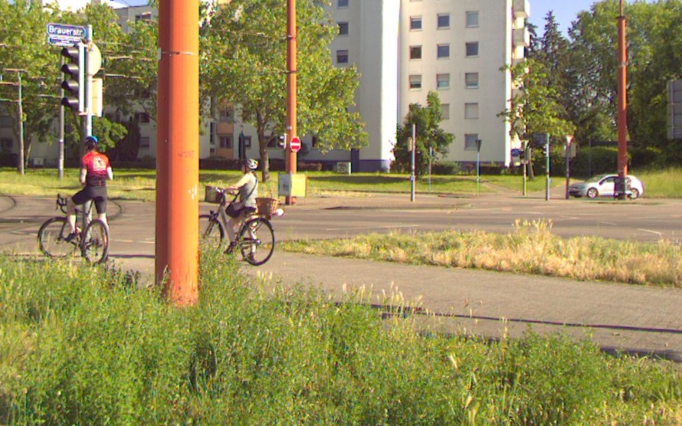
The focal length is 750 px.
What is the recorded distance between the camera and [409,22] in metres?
74.3

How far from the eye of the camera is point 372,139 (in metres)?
71.7

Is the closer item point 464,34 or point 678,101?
point 678,101

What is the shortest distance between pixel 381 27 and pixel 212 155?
20.9 metres

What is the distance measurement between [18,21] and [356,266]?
47662 millimetres

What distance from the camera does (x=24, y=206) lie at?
82.1 feet

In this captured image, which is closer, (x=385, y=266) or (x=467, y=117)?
(x=385, y=266)

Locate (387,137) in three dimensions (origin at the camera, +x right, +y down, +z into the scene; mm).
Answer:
(3648, -6048, 63439)

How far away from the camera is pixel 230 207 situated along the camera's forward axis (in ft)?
39.2

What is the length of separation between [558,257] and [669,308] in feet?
10.8

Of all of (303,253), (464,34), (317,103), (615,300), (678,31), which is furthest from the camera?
(678,31)

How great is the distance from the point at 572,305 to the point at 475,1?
221 feet

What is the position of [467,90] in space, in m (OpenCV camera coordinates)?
(11.59, -11.18, 72.92)

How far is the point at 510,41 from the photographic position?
78.0 metres

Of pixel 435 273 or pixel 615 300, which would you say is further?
pixel 435 273

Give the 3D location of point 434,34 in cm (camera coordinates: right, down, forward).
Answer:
(875, -1642, 7355)

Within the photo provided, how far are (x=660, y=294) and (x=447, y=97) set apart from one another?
2568 inches

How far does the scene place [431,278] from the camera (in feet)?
33.2

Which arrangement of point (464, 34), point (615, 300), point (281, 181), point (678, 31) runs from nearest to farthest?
point (615, 300)
point (281, 181)
point (464, 34)
point (678, 31)

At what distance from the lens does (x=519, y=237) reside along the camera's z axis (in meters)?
13.0

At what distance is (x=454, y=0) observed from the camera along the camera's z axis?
72784 mm

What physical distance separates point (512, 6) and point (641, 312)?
70311 mm

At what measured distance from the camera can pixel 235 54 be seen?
5069cm
